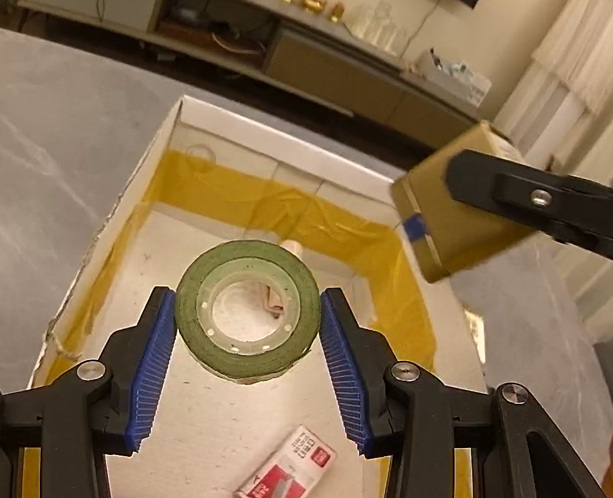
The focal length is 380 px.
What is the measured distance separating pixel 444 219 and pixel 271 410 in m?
0.191

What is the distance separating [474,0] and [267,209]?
1.769 meters

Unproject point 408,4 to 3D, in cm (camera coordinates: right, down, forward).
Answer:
(53.0, -112.0, 151.6)

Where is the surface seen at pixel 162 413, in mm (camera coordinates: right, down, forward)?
(-88, 110, 222)

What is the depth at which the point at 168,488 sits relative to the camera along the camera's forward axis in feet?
0.625

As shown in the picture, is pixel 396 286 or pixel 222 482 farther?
pixel 396 286

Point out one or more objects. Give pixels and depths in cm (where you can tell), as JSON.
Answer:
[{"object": "green tape roll", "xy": [248, 277], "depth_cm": 12.5}, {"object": "white box", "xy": [130, 192]}]

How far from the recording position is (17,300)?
0.699 feet

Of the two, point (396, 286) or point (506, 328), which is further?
point (506, 328)

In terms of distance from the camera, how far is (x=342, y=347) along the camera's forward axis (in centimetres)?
9.7

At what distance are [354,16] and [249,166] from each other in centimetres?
157.3

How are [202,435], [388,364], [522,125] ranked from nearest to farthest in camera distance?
[388,364] < [202,435] < [522,125]

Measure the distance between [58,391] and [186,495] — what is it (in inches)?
6.97

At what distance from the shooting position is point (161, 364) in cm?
9.8

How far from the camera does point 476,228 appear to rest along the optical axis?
13.1 cm

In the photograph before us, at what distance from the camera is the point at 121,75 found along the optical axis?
1.498ft

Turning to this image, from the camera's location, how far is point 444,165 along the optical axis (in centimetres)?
13.4

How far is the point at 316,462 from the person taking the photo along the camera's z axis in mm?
233
